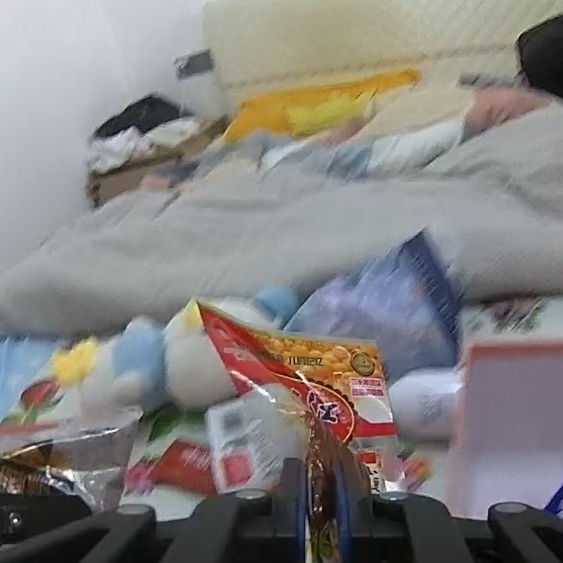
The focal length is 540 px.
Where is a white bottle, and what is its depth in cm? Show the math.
Position in the image: (424, 395)
Edge pixels: (424, 369), (424, 440)
Apparent span = 440 - 369 = 71 px
Physical span ≈ 6.3 cm
Depth = focal length * physical span / apparent span = 540 * 6.3 / 71 = 47.9 cm
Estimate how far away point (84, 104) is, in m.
1.812
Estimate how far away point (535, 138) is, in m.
0.785
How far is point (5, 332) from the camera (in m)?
0.860
